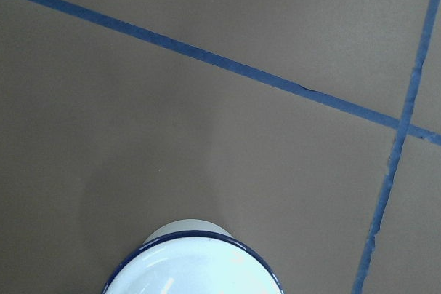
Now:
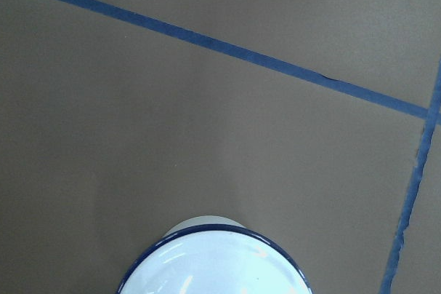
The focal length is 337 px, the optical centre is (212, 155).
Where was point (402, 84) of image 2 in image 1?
[375, 96]
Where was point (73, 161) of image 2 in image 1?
[58, 164]
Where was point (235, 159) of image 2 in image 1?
[216, 165]
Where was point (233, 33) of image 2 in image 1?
[217, 43]
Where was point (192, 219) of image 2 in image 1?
[175, 223]
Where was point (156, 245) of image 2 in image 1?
[139, 249]
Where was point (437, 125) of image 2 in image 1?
[408, 135]
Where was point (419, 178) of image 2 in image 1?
[390, 185]
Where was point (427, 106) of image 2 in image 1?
[399, 117]
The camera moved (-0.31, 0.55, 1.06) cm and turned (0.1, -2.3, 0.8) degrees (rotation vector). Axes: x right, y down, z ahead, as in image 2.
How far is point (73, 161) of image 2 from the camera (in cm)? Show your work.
Same point in image 1: (58, 164)
Lens distortion: small
With the camera's turn undone = (58, 164) rotated by (-0.1, 2.3, -0.8) degrees = (74, 166)
Parallax in y = 166 - 161 = 5 px, too small to triangulate
Estimated depth ≈ 27.6 cm
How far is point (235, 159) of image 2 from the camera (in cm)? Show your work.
Same point in image 1: (216, 165)
Lens distortion: small
With the camera's turn undone = (216, 165) rotated by (-0.1, 2.3, -0.8) degrees = (230, 165)
Parallax in y = 165 - 159 = 6 px, too small to triangulate
Estimated depth ≈ 28.1 cm
